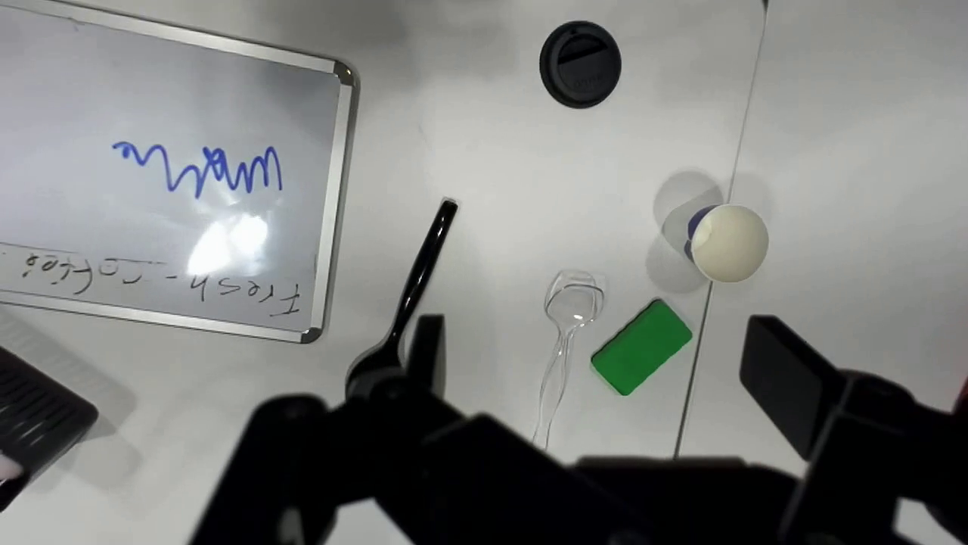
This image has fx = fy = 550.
(1) Suppose a hand passes sideways just in front of the lens, blocking the green block @ <650, 339> later than the black spoon @ <381, 358>. From which side, right or left, did it enter?
Solution: left
(2) If the black spoon @ <381, 358> were in the middle of the frame, which direction, right or left, would the camera turn to put the green block @ <650, 339> there instead?
Solution: right
